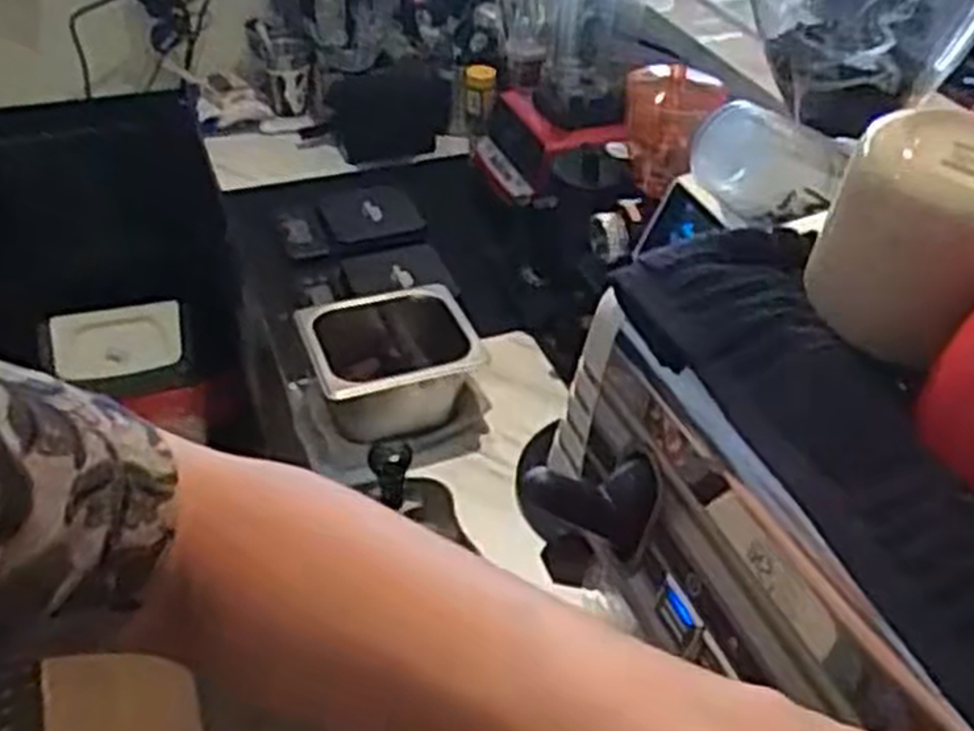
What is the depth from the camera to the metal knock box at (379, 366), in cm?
110.9
